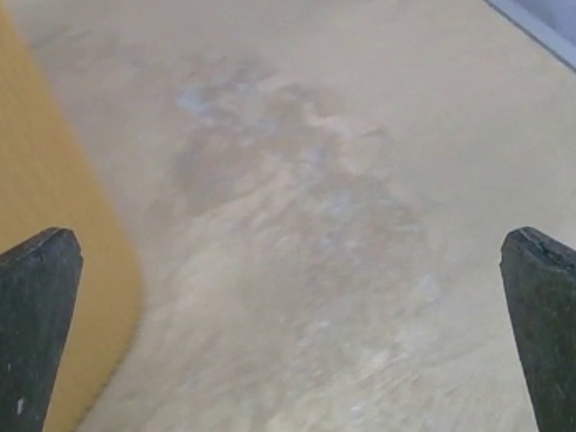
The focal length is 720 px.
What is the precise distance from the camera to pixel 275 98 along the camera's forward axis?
0.345 meters

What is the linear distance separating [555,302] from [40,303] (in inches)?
3.56

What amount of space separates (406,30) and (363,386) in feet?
0.603

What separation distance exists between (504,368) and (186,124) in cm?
18.2

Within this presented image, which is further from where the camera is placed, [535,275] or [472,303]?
[472,303]

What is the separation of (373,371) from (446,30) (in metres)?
0.179

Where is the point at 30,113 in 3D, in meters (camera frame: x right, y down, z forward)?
(-0.077, -0.031, 0.213)

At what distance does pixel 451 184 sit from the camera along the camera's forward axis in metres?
0.305

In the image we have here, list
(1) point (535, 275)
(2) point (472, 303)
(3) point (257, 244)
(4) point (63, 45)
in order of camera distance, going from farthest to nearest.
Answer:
(4) point (63, 45) > (3) point (257, 244) > (2) point (472, 303) > (1) point (535, 275)

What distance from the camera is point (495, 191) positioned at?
301 mm

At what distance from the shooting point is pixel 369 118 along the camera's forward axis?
0.331 m

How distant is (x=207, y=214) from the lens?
0.316 metres

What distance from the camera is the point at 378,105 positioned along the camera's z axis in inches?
13.16

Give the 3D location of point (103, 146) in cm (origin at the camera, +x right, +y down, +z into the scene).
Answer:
(-8.9, -3.4, 34.7)

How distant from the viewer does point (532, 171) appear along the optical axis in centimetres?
30.2

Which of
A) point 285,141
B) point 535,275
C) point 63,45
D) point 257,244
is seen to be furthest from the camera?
point 63,45

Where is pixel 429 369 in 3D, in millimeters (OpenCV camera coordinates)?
(52, 56, 265)

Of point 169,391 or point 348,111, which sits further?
point 348,111

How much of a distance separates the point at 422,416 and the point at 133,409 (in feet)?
0.352

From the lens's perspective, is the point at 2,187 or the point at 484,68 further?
the point at 484,68

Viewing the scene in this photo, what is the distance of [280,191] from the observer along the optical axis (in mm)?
317

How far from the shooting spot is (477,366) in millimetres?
263

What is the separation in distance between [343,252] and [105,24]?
0.655 feet
